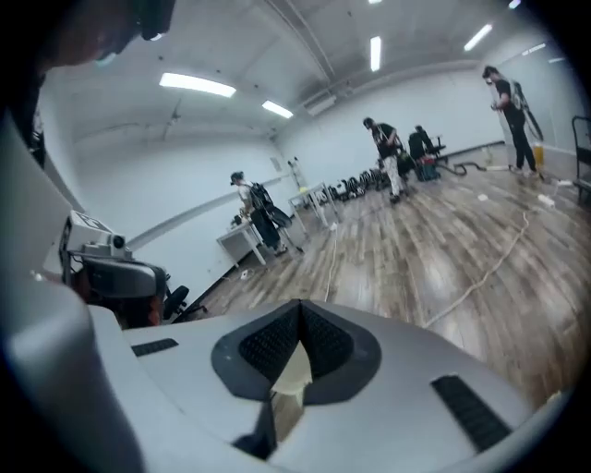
- Let me know the depth of the spot at x=408, y=147. In centimetres, please. Use a full sentence.
- Seen from the camera, the spot at x=408, y=147 lies at a depth of 337 centimeters.
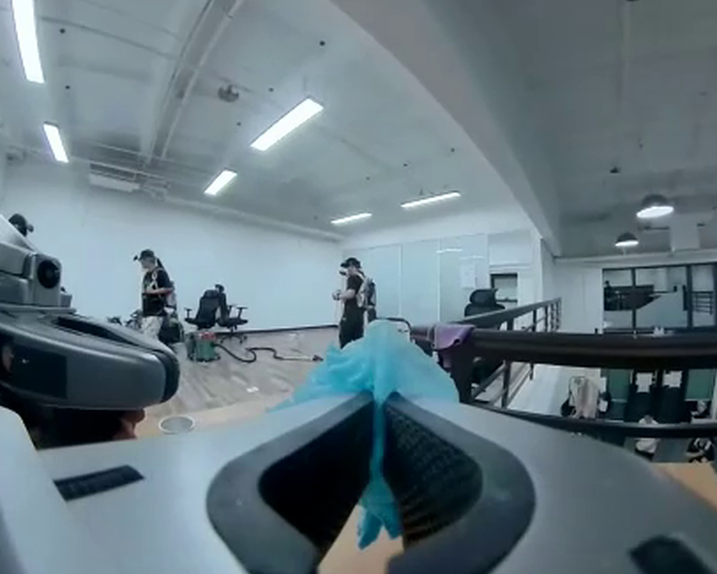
- Let me know the depth of the spot at x=181, y=46. In centimetres, please. Use a full sentence.
- Seen from the camera, the spot at x=181, y=46 lies at a depth of 181 centimeters.
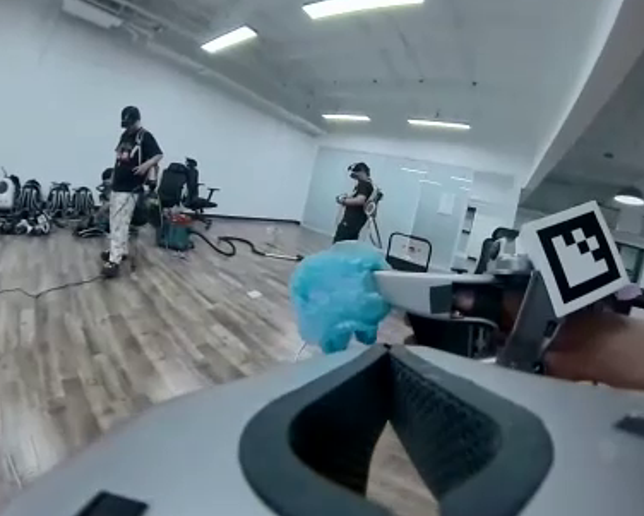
- Let me know the depth of the spot at x=175, y=230. In centimetres, please. Use a full sentence.
- Seen from the camera, the spot at x=175, y=230 lies at a depth of 322 centimeters.
